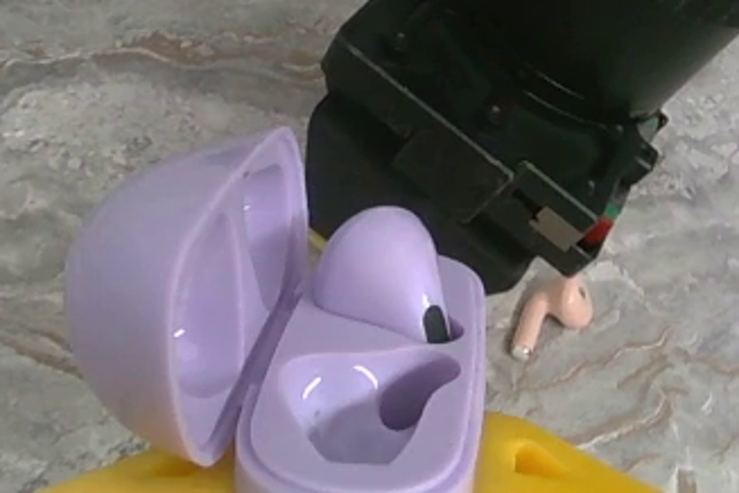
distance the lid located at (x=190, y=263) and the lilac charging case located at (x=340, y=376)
Looks like 2 cm.

